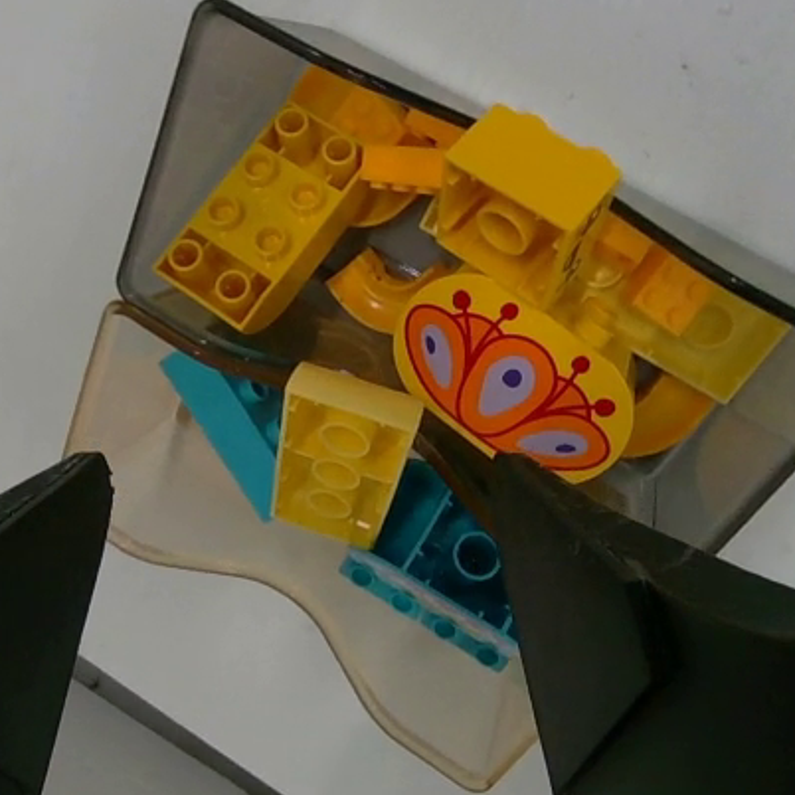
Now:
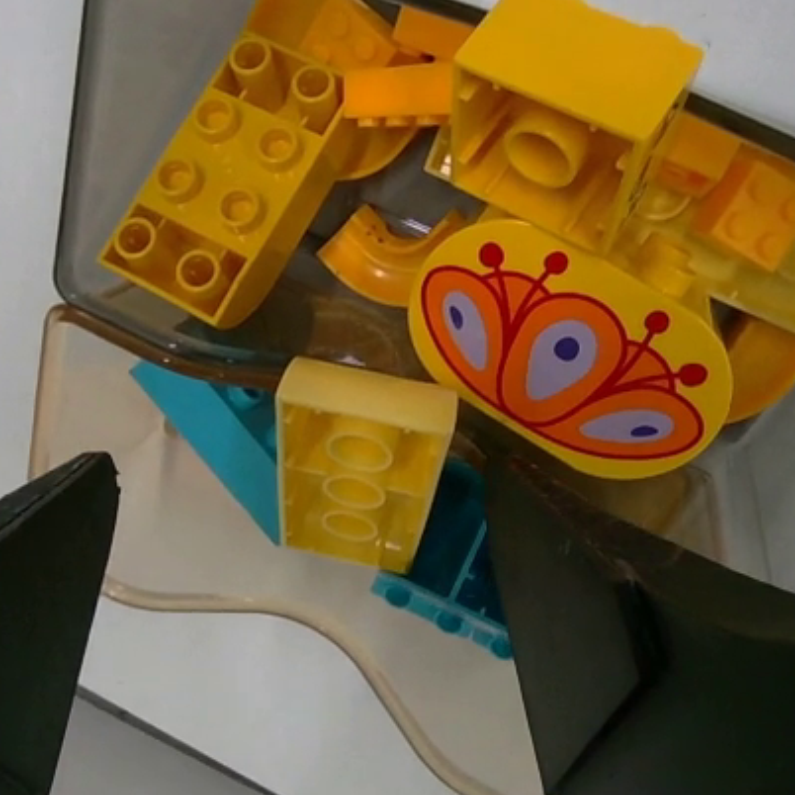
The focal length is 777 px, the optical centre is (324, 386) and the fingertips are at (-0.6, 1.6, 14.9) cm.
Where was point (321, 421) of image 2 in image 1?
[317, 412]
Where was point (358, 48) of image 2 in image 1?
[377, 125]
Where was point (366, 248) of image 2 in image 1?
[366, 283]
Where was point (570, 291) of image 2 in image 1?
[518, 334]
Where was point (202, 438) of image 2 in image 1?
[211, 422]
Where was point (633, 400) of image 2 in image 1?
[559, 423]
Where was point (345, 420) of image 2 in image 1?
[336, 413]
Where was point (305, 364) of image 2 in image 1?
[309, 367]
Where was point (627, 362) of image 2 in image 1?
[557, 393]
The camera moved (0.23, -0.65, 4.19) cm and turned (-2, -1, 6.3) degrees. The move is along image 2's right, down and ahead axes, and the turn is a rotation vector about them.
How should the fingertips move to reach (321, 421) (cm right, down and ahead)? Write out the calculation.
In image 1: (317, 412)
Lens distortion: small
With the camera's turn undone = (317, 412) rotated by (2, 1, -6.3) degrees = (332, 385)
Disparity in y = 385 - 421 = -36 px
Pixels from centre = 385 - 386 = -1 px
Depth = (focal length * move down - pixels from centre * move ahead) / disparity = (777 * (-0.65) - (-1) * 4.19) / (-36) = (-505.05 - (-4.19)) / (-36) = -500.86 / (-36) = 13.9 cm
Right of the camera = (x - centre x) * depth / focal length = (321 - 324) * 13.9 / 777 = -0.1 cm
Down from the camera = (y - centre y) * depth / focal length = (421 - 386) * 13.9 / 777 = 0.6 cm
From the fingertips = (right, down, depth) - fingertips = (-0.1, 0.6, 13.9) - (-0.6, 1.6, 14.9) = (0.5, -1.0, -1.0) cm
Between the fingers? maybe
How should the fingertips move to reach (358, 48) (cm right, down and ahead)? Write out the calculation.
In image 1: (377, 125)
Lens distortion: small
With the camera's turn undone = (377, 125) rotated by (2, 1, -6.3) degrees = (360, 89)
Disparity in y = 89 - 48 = 41 px
Pixels from centre = 89 - 386 = -297 px
Depth = (focal length * move down - pixels from centre * move ahead) / disparity = (777 * (-0.65) - (-297) * 4.19) / 41 = (-505.05 - (-1244.43)) / 41 = 739.38 / 41 = 18.0 cm
Right of the camera = (x - centre x) * depth / focal length = (358 - 324) * 18.0 / 777 = 0.8 cm
Down from the camera = (y - centre y) * depth / focal length = (48 - 386) * 18.0 / 777 = -7.8 cm
From the fingertips = (right, down, depth) - fingertips = (0.8, -7.8, 18.0) - (-0.6, 1.6, 14.9) = (1.4, -9.4, 3.1) cm
Between the fingers? no
